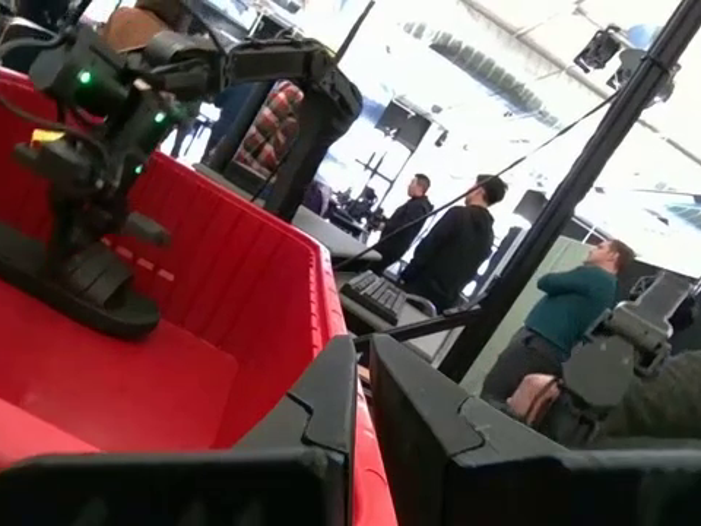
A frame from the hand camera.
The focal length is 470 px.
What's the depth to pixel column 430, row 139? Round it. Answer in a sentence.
Measured from the camera, pixel column 430, row 139 is 515 cm away.

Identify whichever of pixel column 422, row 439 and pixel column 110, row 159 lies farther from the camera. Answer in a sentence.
Comparing pixel column 422, row 439 with pixel column 110, row 159, the object at greater depth is pixel column 110, row 159.

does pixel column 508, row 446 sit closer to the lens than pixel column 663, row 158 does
yep

